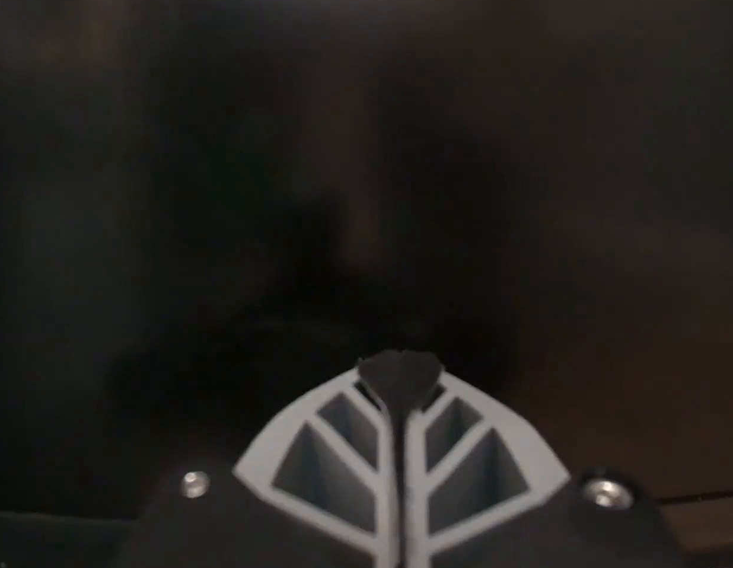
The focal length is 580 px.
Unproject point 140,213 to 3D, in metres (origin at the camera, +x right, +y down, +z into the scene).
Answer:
(-0.053, -0.016, 0.134)

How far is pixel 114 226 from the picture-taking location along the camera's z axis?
133 millimetres

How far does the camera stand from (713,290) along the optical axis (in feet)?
0.454

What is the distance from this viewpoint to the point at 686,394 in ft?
0.455

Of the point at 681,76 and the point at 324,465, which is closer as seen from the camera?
the point at 324,465

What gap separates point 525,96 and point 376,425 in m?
0.086

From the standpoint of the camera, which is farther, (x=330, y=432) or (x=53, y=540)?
(x=53, y=540)

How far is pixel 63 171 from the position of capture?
0.131m

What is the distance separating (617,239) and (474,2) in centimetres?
7.0

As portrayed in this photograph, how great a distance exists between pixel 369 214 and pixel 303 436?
0.058 meters

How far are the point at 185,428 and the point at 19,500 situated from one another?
44mm

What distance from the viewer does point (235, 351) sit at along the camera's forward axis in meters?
0.137

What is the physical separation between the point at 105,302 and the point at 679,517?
148 mm

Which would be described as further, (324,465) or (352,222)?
(352,222)

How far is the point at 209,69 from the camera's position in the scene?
0.133 metres

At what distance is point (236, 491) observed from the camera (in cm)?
8.1

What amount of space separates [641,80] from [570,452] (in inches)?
3.74

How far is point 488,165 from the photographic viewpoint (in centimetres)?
13.7

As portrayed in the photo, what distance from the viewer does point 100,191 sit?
132 mm

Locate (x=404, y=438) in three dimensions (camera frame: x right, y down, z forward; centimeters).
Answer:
(0.7, 2.8, 10.4)

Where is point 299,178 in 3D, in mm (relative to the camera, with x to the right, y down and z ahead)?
(-16, -24, 136)
